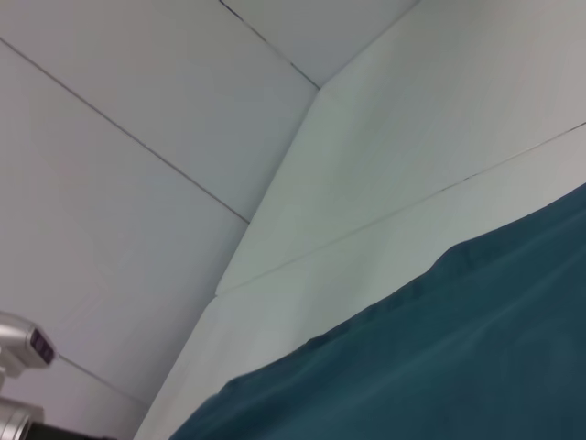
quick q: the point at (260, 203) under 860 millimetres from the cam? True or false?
False.

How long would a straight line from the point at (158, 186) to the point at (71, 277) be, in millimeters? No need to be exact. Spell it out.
Two hundred thirty-three millimetres.

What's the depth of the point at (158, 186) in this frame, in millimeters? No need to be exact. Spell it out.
One thousand seventy-nine millimetres.

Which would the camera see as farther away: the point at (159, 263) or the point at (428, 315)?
The point at (159, 263).

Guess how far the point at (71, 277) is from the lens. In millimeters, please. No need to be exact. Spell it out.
Nine hundred sixty-four millimetres.

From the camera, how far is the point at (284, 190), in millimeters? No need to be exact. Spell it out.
One thousand sixty-two millimetres.

